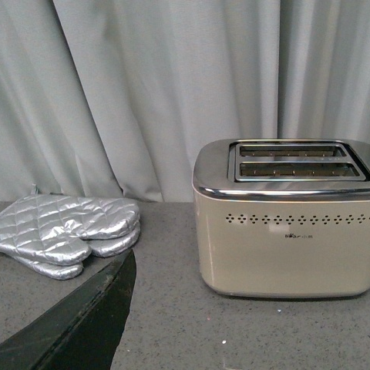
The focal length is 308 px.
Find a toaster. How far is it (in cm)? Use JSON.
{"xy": [299, 220], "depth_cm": 34.0}
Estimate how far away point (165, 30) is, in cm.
47.9
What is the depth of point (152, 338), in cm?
37.6
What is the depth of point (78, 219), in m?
0.519
